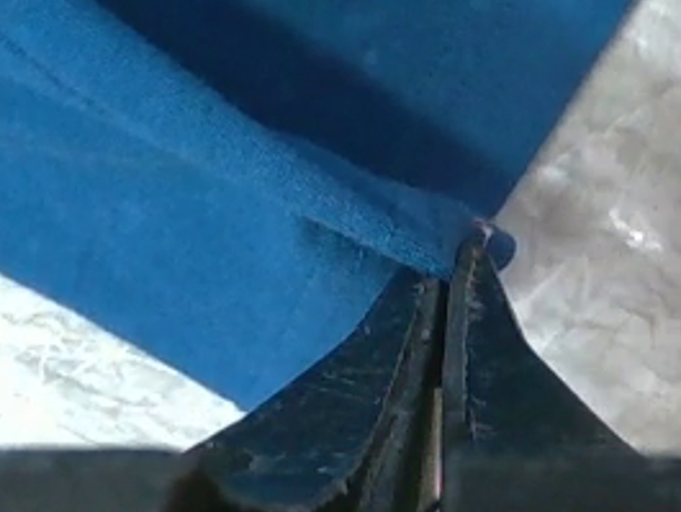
Operator: What is the distance between the camera and the spot at pixel 494,86?
Robot: Approximately 18.7 cm
Operator: How far does the spot at pixel 281,402 lie from the point of view of this shot?
Robot: Approximately 9.3 cm
Operator: depth of the spot at pixel 368,75
Robot: Approximately 19.0 cm
Operator: Estimate depth: the spot at pixel 409,147.
Robot: Approximately 19.5 cm
Operator: Which is farther out, the spot at pixel 260,353 or the spot at pixel 407,39?
Robot: The spot at pixel 260,353
Operator: At what distance from the camera does the spot at pixel 224,297 appear?
Robot: Approximately 21.4 cm
Operator: Please compute the straight-line distance between the spot at pixel 224,297 and the spot at pixel 407,39.
Robot: Approximately 6.6 cm
